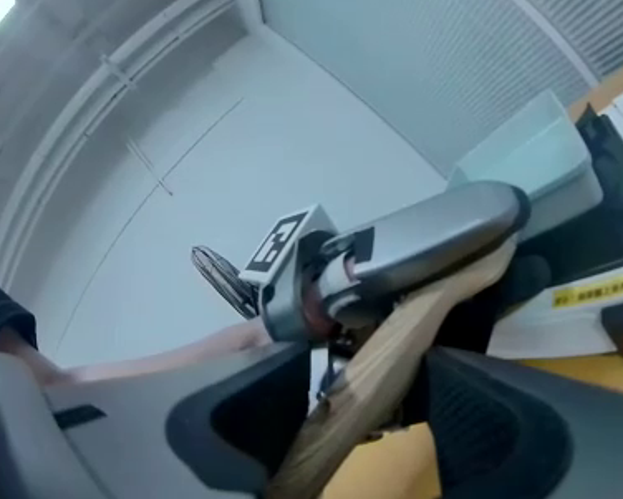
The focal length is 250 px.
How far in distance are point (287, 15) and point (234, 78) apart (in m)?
0.68

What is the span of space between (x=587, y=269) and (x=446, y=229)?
4.37 inches

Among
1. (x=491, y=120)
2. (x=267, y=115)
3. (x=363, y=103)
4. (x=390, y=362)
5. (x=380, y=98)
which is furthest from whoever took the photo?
(x=267, y=115)

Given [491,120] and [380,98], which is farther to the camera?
[380,98]

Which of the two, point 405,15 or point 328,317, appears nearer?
point 328,317

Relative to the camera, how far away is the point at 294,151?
162.7 centimetres

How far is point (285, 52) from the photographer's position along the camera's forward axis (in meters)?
1.55

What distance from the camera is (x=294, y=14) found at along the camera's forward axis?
1.13 meters

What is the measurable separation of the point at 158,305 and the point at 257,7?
217.7 centimetres

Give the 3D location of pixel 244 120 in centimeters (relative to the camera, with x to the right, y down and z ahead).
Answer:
(-51.4, -91.2, 168.4)

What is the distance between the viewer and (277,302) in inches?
5.47

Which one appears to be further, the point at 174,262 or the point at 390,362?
the point at 174,262

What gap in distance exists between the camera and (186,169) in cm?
173.6

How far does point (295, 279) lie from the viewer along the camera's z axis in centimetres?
14.2

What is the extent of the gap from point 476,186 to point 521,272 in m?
0.07

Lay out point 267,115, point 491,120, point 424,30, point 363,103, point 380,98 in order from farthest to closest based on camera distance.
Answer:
point 267,115 > point 363,103 > point 380,98 > point 491,120 > point 424,30

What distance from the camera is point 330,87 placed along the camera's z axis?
150.9cm

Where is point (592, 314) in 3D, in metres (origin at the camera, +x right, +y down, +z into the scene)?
(0.154, 0.043, 0.087)

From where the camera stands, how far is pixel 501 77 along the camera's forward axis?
1.946ft

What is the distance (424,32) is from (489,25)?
0.28 metres

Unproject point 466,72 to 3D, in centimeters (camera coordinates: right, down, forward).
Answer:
(56.8, -68.0, 69.4)

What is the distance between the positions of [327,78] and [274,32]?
545 mm

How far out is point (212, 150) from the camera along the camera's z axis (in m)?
1.72
